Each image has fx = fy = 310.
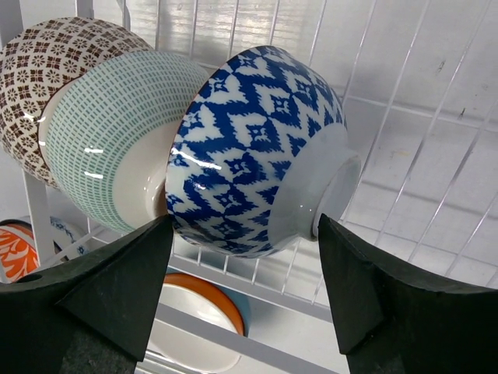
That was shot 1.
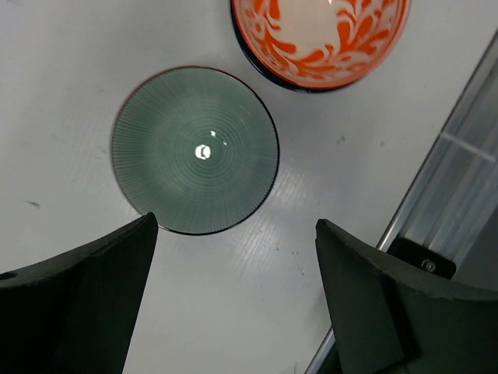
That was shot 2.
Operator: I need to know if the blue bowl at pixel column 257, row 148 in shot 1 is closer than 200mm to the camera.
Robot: yep
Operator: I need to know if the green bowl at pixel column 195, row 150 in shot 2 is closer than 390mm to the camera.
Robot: yep
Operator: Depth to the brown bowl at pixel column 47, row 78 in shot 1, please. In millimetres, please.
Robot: 151
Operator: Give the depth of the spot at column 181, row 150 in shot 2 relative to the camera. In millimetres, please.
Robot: 230
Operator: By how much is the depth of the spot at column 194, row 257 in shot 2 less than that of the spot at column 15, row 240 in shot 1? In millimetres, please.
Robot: 63
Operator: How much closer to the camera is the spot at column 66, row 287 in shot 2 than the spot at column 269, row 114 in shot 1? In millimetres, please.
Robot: 38
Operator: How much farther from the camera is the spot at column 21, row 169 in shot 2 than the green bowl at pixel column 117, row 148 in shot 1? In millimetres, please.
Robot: 127
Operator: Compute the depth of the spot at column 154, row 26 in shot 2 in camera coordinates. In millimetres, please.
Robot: 250
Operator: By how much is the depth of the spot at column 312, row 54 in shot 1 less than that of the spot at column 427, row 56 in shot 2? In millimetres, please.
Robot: 50
